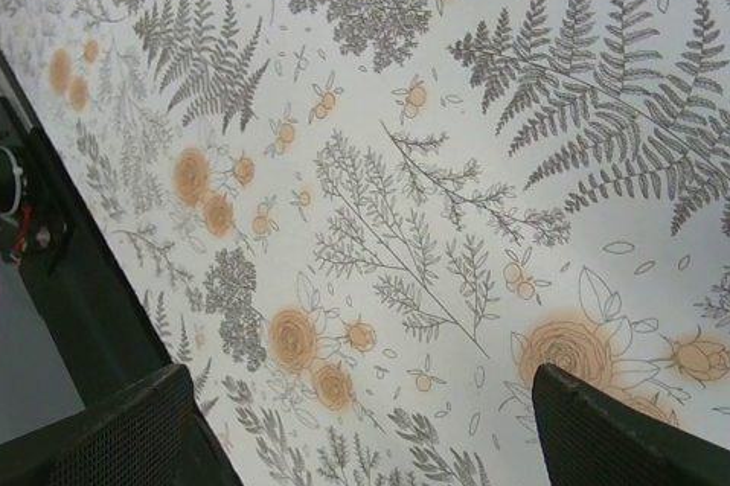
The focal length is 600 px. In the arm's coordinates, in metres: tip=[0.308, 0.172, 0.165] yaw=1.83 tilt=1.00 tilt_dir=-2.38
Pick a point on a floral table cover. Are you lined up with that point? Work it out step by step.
Floral table cover: pixel (390, 168)
Spot straight below the gripper: (565, 330)
Offset right in the picture ≈ -0.095 m
Offset up in the picture ≈ 0.082 m
Picture right, in the arm's axes = (cos(yaw), sin(yaw)) = (cos(1.83), sin(1.83)) = (-0.256, 0.967)
Picture up, in the arm's axes = (-sin(yaw), cos(yaw)) = (-0.967, -0.256)
Move = offset right × picture right + offset up × picture up = -0.095 × (-0.256, 0.967) + 0.082 × (-0.967, -0.256) = (-0.055, -0.113) m
Target = tip + move = (0.308, 0.172) + (-0.055, -0.113) = (0.253, 0.059) m
Length of the move = √((-0.055)² + (-0.113)²) = 0.126 m
Lined up (within 0.02 m)? 0.126 ≥ 0.02, so no
